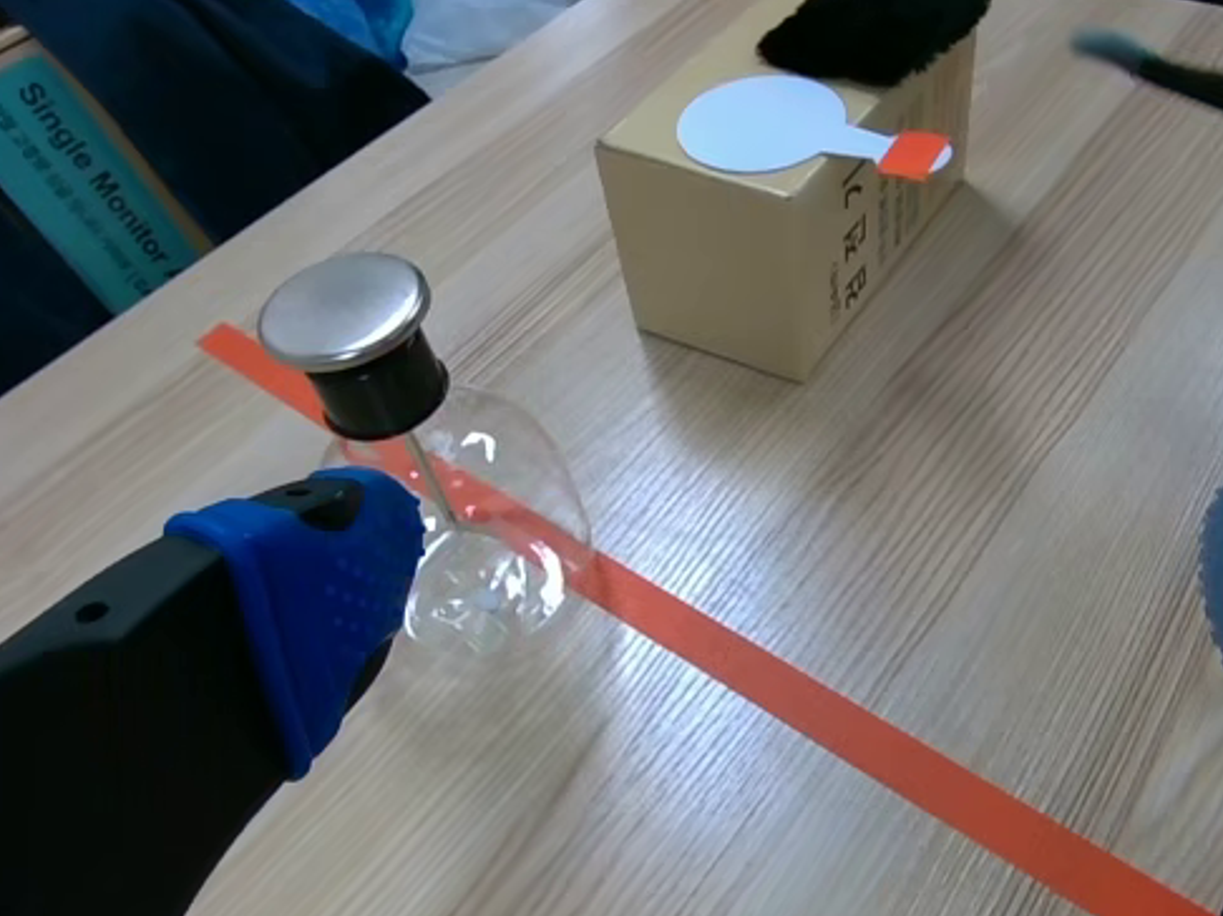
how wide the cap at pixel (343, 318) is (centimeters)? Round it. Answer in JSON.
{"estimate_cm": 6}
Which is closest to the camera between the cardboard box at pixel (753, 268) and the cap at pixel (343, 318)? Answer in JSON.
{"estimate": "cap"}
